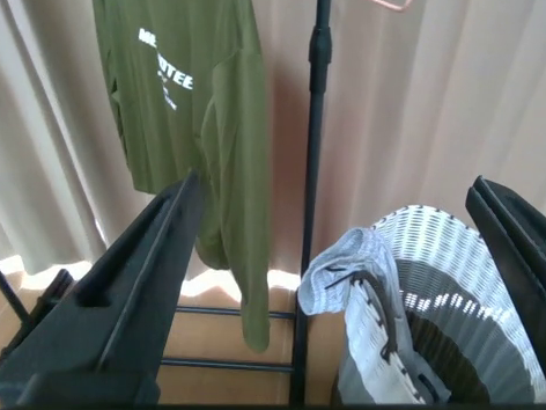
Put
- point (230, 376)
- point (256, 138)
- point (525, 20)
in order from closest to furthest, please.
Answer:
1. point (256, 138)
2. point (525, 20)
3. point (230, 376)

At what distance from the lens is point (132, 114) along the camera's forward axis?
0.781 m

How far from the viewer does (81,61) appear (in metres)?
0.737

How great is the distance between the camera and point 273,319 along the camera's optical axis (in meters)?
1.067

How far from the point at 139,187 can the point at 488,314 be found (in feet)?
2.640

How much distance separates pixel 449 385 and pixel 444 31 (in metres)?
0.799

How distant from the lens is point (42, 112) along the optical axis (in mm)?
802

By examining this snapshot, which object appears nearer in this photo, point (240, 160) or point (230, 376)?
point (240, 160)

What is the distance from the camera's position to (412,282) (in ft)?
2.938

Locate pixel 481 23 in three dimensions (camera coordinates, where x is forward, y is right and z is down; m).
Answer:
(0.642, 0.378, -0.329)

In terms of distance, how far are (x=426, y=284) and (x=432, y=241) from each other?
13.6cm

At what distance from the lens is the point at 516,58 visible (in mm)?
679

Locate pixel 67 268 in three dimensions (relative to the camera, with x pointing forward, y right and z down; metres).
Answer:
(1.121, -0.582, 0.180)

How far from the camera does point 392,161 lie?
843 millimetres

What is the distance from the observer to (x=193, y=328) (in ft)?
3.391

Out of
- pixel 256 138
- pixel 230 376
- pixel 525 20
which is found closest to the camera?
pixel 256 138

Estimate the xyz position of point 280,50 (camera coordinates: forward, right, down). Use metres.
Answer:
(0.707, 0.015, -0.291)

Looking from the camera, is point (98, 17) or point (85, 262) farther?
point (85, 262)

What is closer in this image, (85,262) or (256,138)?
(256,138)

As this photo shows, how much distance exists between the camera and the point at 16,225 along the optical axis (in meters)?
1.041

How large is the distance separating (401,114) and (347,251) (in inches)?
13.71

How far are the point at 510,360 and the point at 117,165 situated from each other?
92.8 centimetres

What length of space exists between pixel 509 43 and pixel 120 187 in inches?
35.03
